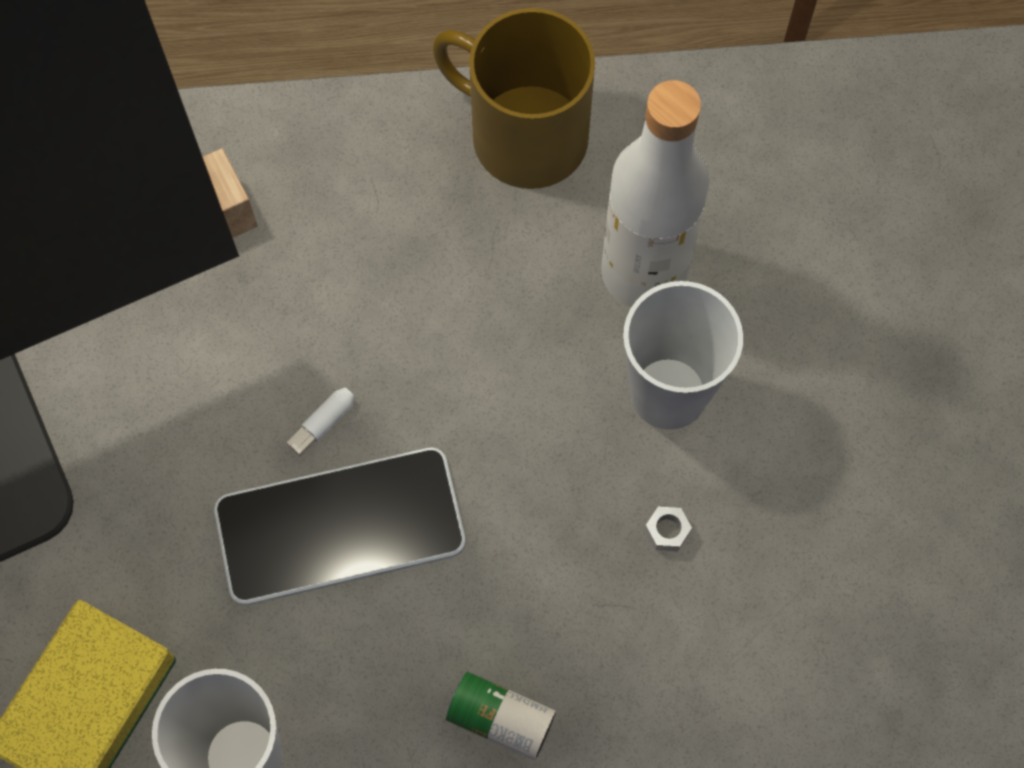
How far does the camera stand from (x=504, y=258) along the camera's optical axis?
1176mm

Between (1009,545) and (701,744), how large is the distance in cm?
24.3

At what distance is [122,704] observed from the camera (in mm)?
1040

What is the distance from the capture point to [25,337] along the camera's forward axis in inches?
40.28

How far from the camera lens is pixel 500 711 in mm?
1036

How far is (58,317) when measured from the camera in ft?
3.346

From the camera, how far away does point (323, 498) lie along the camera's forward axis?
1.108 m

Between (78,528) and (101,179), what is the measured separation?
0.972ft

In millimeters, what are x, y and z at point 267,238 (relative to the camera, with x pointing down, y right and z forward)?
(-102, -171, 1181)

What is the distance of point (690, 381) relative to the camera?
1.140 m

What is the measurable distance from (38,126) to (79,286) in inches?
6.98

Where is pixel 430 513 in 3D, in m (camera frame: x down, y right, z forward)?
(0.085, -0.053, 1.105)

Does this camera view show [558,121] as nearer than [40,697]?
No

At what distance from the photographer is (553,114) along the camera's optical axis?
1099mm

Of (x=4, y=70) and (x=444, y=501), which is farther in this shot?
(x=444, y=501)

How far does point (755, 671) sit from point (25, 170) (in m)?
0.542

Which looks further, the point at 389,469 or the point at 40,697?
the point at 389,469
